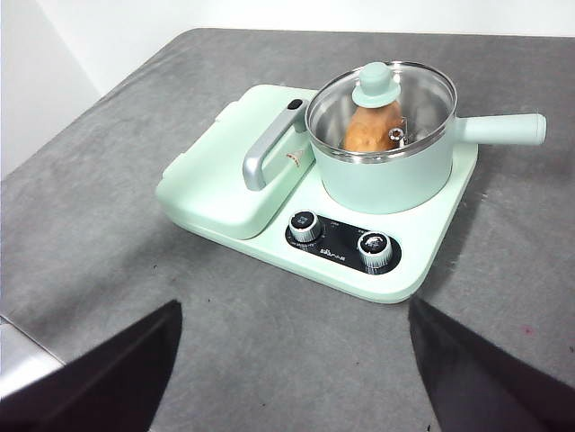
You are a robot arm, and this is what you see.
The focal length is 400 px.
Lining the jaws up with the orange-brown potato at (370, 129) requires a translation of 79mm to the right and 2mm up.
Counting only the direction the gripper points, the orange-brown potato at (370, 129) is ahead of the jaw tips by 323mm.
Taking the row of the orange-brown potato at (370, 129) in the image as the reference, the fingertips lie below it.
